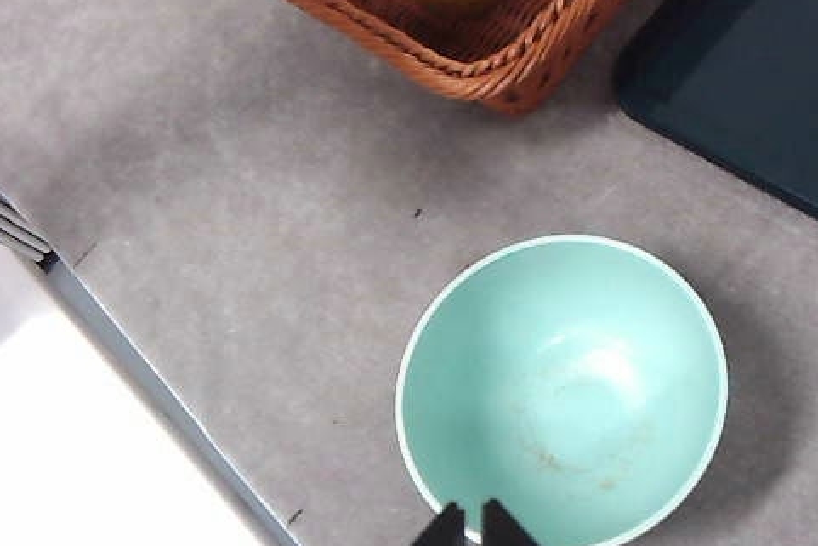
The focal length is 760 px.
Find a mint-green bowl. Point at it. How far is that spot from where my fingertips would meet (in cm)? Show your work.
Where the fingertips would meet: at (475, 527), depth ≈ 12.3 cm
Mint-green bowl: at (563, 383), depth ≈ 32.8 cm
Ahead = object depth - fingertip depth = 32.8 - 12.3 = 20.5 cm
Right of the fingertips ≈ 3.9 cm
Down from the fingertips ≈ -1.2 cm
Total distance = √(ahead² + right² + down²) = √(20.5² + 3.9² + (-1.2)²) = 20.9 cm
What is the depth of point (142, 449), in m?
0.39
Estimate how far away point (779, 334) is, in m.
0.31
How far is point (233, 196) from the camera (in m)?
0.43
